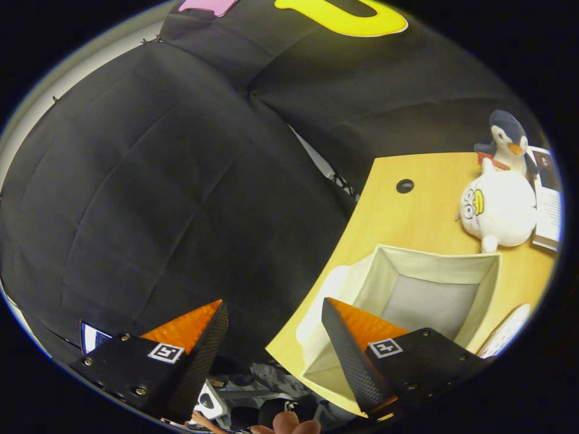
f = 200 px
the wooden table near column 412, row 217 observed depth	430mm
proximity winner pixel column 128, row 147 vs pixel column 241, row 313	pixel column 128, row 147
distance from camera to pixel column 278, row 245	865mm
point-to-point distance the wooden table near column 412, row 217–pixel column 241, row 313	794mm
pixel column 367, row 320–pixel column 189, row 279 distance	762mm
